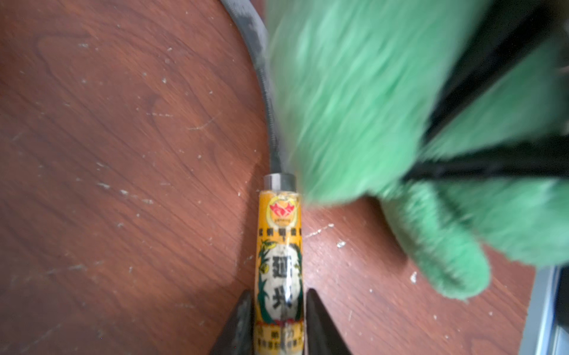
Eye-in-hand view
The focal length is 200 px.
(1) Looking at the image, is the green rag located at x=354, y=107 situated on the gripper's left or right?
Solution: From what I can see, right.
(2) In the image seen by the wrist camera, must the arm shift upward or downward to aim at the green rag located at x=354, y=107?
Solution: It has to go up to point at the green rag located at x=354, y=107.
